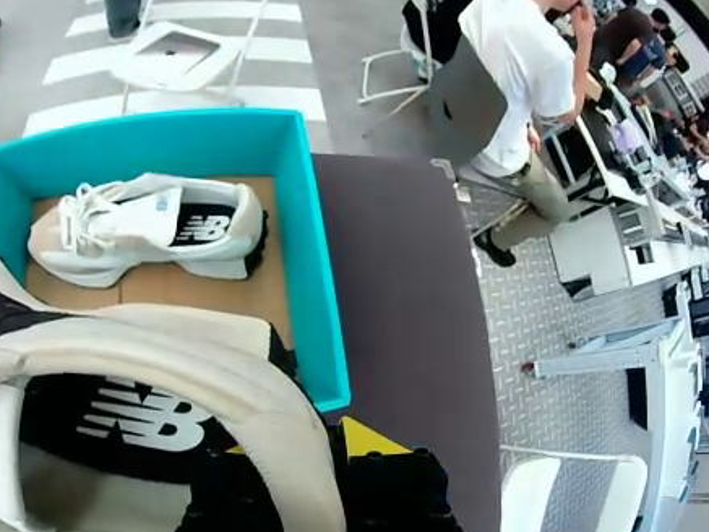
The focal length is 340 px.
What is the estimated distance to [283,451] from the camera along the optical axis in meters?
0.067

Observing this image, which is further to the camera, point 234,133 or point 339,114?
point 339,114

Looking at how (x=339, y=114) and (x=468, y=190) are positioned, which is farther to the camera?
(x=468, y=190)

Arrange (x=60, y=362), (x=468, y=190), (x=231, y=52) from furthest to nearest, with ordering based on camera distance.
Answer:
(x=468, y=190) > (x=231, y=52) > (x=60, y=362)

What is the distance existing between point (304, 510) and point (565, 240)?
2178 mm

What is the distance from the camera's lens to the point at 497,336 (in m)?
1.537

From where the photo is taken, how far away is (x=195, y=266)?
1.181ft

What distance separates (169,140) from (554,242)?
2.153 metres

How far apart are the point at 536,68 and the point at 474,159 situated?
0.431 metres

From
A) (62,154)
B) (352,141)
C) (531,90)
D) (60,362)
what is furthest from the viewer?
(352,141)

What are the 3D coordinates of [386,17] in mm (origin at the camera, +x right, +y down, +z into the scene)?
(292, -1872, 2062)

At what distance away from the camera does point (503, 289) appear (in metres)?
1.643

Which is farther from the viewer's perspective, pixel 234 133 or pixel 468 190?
pixel 468 190

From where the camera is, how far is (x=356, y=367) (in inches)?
16.89

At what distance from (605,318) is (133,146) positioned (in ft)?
9.167

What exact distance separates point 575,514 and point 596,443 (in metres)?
0.525

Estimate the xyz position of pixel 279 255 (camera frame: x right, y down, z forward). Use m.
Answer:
(-0.094, -0.014, 0.424)

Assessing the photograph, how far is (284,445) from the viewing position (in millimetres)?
68

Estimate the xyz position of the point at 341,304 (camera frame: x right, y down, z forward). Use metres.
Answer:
(-0.017, 0.050, 0.446)

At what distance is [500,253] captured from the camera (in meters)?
1.640

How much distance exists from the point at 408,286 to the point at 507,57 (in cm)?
65.1

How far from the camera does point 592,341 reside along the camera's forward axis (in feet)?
5.058

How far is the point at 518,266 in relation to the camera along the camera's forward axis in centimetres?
173.7
